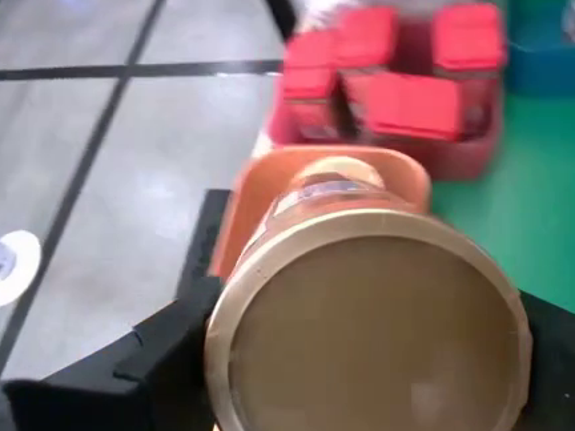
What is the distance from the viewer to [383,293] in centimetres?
7.6

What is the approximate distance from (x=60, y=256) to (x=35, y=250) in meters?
0.130

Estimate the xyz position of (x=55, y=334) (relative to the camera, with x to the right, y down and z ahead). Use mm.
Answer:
(-797, 410, 1505)

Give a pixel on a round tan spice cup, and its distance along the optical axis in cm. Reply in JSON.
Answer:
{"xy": [370, 331], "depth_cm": 7.7}

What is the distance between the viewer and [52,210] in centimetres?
176.7

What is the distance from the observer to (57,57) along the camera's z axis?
2.254 metres

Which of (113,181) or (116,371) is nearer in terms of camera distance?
(116,371)

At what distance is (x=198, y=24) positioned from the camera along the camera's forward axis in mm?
1973

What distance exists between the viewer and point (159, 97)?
183.1 centimetres

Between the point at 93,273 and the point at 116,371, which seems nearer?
the point at 116,371

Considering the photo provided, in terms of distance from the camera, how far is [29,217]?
70.92 inches

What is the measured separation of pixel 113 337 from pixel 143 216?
42.9 cm

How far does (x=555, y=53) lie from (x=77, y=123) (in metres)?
2.000

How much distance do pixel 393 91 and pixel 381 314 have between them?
0.840ft

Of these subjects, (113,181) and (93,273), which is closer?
(93,273)

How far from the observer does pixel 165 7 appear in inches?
83.35

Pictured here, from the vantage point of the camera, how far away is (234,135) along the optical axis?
1601 millimetres

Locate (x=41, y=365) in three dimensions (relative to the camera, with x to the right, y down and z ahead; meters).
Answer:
(-0.827, 0.506, 1.474)
